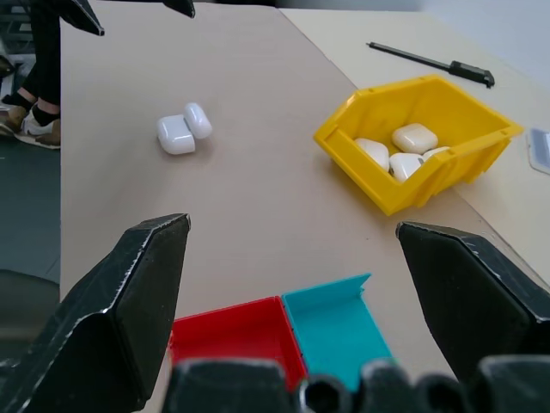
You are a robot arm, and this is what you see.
> What's the range from the camera to the white case at pixel (184, 128)? Roughly is fine. Answer in a sentence.
The white case at pixel (184, 128) has a depth from the camera of 34 centimeters.
> Which has the lower depth value, pixel (340, 94) or pixel (80, 202)? Answer in a sentence.
Checking pixel (340, 94) against pixel (80, 202), the one with less depth is pixel (80, 202).
> Is it the case that pixel (368, 211) lies farther from the camera than pixel (415, 94)?
no
> Please give distance of the white case at pixel (184, 128) from pixel (340, 94). Roughly is fine. Answer in a sentence.
The estimated distance from pixel (340, 94) to the white case at pixel (184, 128) is 25 centimeters.
> From where this photo was taken, how far away is pixel (235, 341)? Roughly is fine. Answer in a sentence.
Along the camera's viewing axis, pixel (235, 341) is 22 centimeters out.
